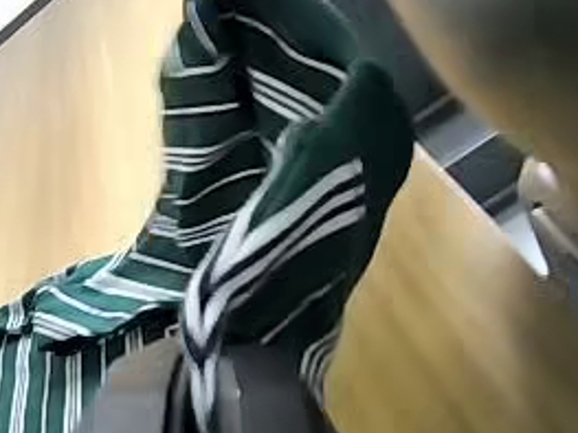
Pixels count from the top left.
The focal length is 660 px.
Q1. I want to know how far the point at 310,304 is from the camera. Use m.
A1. 0.100 metres

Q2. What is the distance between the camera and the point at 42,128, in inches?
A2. 21.2 inches

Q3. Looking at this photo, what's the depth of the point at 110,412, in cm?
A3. 7.2 centimetres

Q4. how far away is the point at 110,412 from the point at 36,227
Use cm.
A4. 37.3 centimetres

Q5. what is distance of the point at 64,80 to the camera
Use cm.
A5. 59.5 centimetres

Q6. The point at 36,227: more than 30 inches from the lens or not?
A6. nope

